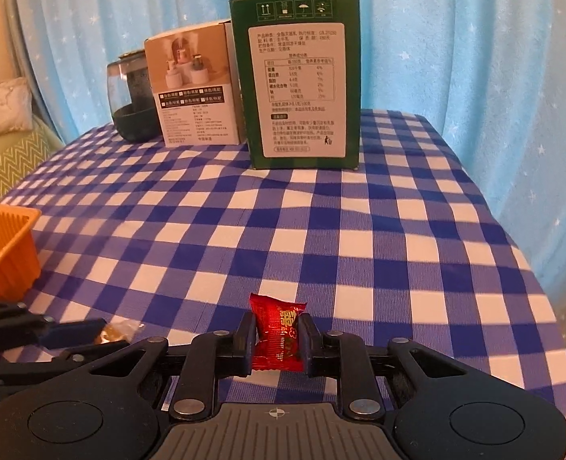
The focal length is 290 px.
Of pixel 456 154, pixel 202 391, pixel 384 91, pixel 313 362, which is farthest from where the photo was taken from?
pixel 456 154

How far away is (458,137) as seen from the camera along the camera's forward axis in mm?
544

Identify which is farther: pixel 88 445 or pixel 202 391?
pixel 202 391

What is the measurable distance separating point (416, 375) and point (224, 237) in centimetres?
21.6

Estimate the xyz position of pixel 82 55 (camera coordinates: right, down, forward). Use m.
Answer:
(-0.753, -0.685, 0.806)

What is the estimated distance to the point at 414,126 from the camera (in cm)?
45.4

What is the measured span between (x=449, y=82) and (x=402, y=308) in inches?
19.62

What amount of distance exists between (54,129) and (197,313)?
1486 millimetres

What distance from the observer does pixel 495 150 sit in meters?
0.495

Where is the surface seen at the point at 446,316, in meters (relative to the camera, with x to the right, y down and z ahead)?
(0.116, 0.059, 0.182)

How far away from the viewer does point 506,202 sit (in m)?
0.546

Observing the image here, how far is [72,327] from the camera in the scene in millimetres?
156

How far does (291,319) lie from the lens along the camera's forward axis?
5.44 inches

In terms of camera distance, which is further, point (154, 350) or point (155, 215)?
point (155, 215)

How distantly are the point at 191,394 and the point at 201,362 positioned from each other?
0.015 m

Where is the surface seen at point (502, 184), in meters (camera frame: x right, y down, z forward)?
(0.483, -0.109, 0.528)

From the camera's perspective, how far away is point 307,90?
28.3 centimetres

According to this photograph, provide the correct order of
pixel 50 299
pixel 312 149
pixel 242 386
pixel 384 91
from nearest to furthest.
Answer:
pixel 242 386
pixel 50 299
pixel 312 149
pixel 384 91

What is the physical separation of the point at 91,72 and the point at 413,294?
1241 mm

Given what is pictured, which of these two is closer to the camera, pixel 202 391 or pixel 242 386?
pixel 202 391

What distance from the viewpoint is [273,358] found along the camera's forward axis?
0.410 ft

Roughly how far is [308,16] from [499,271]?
0.286m

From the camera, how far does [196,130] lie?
0.420 m
